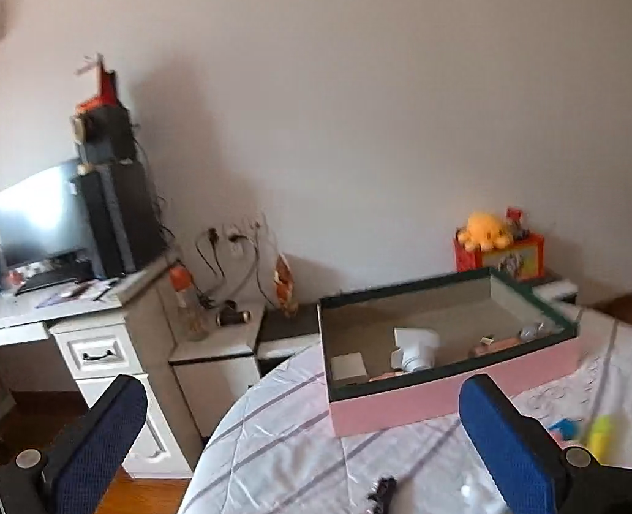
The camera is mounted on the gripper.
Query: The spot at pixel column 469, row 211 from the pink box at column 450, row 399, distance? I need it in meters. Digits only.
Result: 1.25
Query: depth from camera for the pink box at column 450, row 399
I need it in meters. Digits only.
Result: 0.33
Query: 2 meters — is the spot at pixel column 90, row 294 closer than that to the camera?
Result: yep
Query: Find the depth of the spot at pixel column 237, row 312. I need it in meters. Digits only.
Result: 1.33
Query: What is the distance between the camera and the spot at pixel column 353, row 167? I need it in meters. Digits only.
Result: 1.38
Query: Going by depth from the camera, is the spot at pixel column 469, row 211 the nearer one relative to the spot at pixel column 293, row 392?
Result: nope
